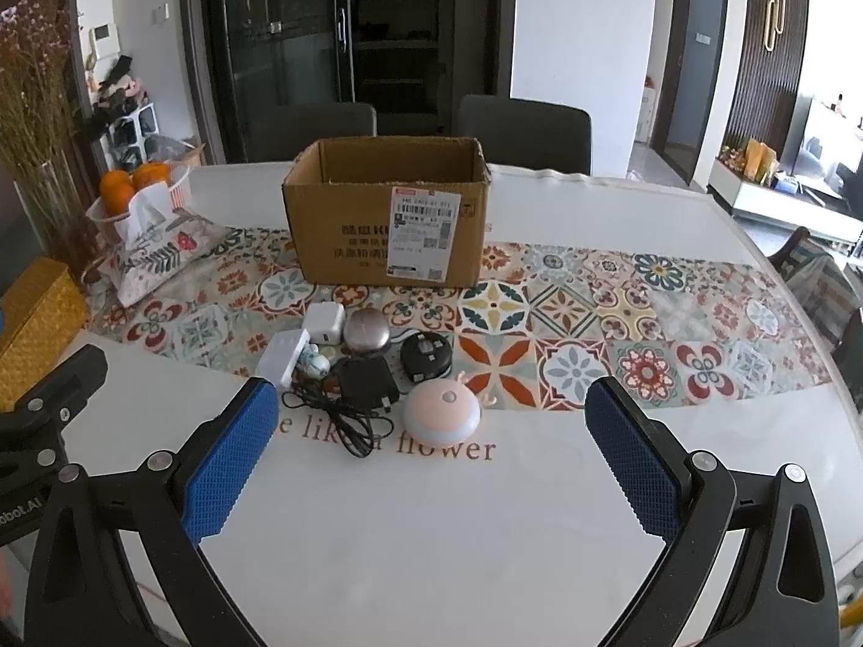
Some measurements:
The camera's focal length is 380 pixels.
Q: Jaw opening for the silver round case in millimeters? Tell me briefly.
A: In reality, the silver round case is 51 mm wide.
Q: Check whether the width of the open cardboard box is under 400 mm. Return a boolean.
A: True
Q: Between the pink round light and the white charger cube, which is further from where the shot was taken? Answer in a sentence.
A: As for the white charger cube and the pink round light, the farther away is the white charger cube.
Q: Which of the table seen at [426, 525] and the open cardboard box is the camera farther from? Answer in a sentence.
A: Ranking the table and the open cardboard box by depth, the farther comes out as the open cardboard box.
